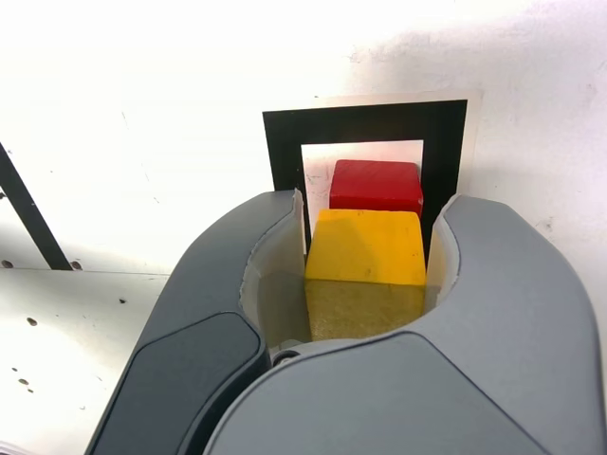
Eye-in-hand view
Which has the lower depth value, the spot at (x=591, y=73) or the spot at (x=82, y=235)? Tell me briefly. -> That would be the spot at (x=591, y=73).
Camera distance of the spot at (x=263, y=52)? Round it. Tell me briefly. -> It's about 17 centimetres away.
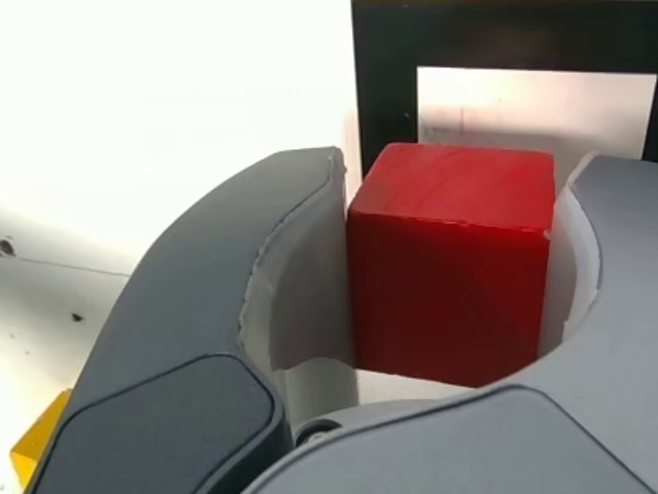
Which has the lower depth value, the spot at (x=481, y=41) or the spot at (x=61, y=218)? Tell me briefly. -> That would be the spot at (x=481, y=41).
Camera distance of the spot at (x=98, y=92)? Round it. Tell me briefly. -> It's about 21 centimetres away.
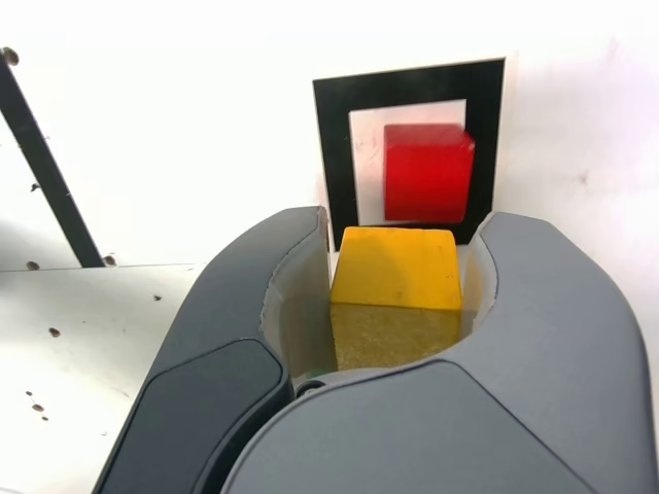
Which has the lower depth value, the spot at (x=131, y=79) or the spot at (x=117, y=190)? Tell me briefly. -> That would be the spot at (x=131, y=79).
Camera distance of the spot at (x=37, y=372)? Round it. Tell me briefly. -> It's about 36 centimetres away.
